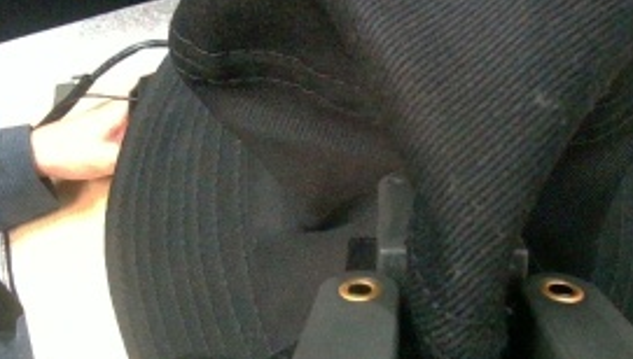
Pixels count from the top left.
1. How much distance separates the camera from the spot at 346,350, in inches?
Approx. 2.5 inches
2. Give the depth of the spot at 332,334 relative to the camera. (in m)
Approx. 0.066 metres
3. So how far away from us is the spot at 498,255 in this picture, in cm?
Approx. 6.8 centimetres
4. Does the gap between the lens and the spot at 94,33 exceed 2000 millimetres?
No
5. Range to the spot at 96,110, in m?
Approx. 0.486 metres
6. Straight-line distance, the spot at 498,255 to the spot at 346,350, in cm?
Approx. 2.5 centimetres
